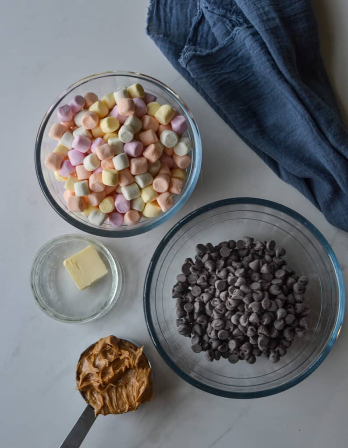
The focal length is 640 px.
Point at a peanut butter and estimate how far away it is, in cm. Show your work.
Position in the image: (114, 376)
Endpoints: (89, 347), (139, 405)
Size in pixels = √((139 − 89)² + (405 − 347)²) = 77 px
Physical size ≈ 7.7 cm
Depth = focal length × physical size ÷ size in pixels = 640 × 7.7 ÷ 77 = 64.0 cm
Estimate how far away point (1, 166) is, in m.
0.68
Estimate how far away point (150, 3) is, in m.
0.65
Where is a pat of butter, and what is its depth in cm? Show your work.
Position in the image: (86, 267)
Endpoints: (72, 278), (99, 256)
Size in pixels = √((99 − 72)² + (278 − 256)²) = 35 px
Physical size ≈ 3.6 cm
Depth = focal length × physical size ÷ size in pixels = 640 × 3.6 ÷ 35 = 65.8 cm
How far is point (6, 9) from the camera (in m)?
0.67
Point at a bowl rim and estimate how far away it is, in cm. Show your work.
Position in the image: (321, 242)
Endpoints: (213, 394), (276, 202)
Size in pixels = √((276 − 213)² + (394 − 202)²) = 202 px
Physical size ≈ 19.6 cm
Depth = focal length × physical size ÷ size in pixels = 640 × 19.6 ÷ 202 = 62.1 cm
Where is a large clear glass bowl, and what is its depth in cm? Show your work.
Position in the image: (297, 258)
Endpoints: (225, 396), (267, 201)
Size in pixels = √((267 − 225)² + (396 − 201)²) = 199 px
Physical size ≈ 20.2 cm
Depth = focal length × physical size ÷ size in pixels = 640 × 20.2 ÷ 199 = 65.0 cm
